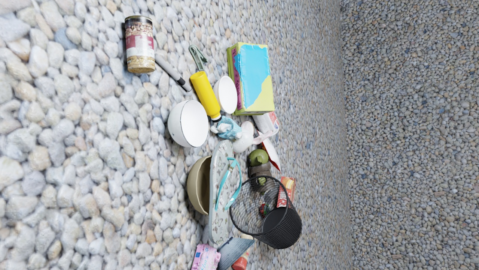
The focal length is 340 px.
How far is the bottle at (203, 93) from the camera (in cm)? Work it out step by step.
Edges: (196, 72), (217, 121)
Physical size ≈ 14.5 cm
Size in pixels = √((217 - 196)² + (121 - 72)²) = 53 px
Distance from the camera = focal length × physical size / size in pixels = 340 × 14.5 / 53 = 93.0 cm
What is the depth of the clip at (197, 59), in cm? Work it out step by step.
Edges: (191, 44), (204, 70)
Physical size ≈ 7.6 cm
Size in pixels = √((204 - 191)² + (70 - 44)²) = 29 px
Distance from the camera = focal length × physical size / size in pixels = 340 × 7.6 / 29 = 89.1 cm
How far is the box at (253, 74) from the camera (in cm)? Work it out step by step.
Edges: (245, 42), (254, 115)
Physical size ≈ 23.1 cm
Size in pixels = √((254 - 245)² + (115 - 42)²) = 74 px
Distance from the camera = focal length × physical size / size in pixels = 340 × 23.1 / 74 = 106.1 cm
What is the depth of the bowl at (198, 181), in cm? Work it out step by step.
Edges: (206, 156), (203, 214)
Physical size ≈ 15.0 cm
Size in pixels = √((206 - 203)² + (214 - 156)²) = 58 px
Distance from the camera = focal length × physical size / size in pixels = 340 × 15.0 / 58 = 87.9 cm
